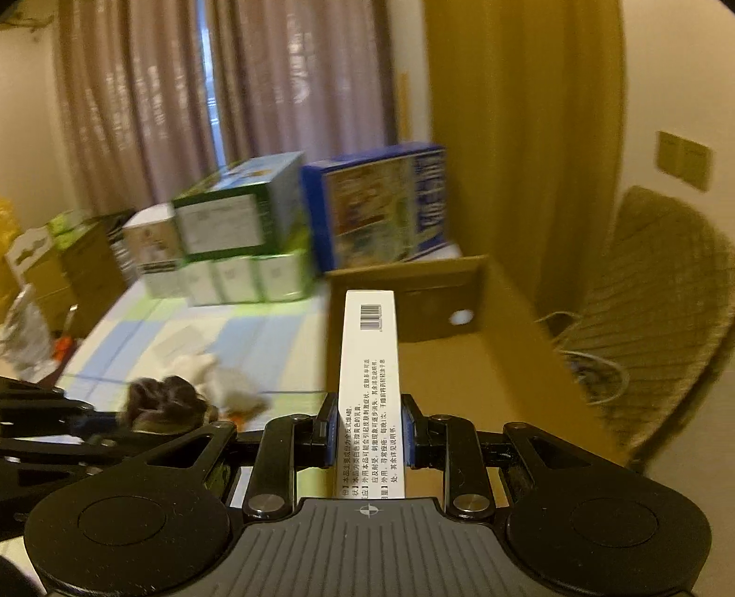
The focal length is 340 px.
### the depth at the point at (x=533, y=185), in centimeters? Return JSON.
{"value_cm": 73.6}

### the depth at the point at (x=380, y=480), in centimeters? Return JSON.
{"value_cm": 10.3}

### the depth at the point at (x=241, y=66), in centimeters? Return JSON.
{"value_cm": 123.0}

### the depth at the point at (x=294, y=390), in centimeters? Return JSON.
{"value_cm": 45.5}

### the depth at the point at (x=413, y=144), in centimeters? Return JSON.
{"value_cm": 67.6}

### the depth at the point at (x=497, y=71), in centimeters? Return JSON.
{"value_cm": 59.5}

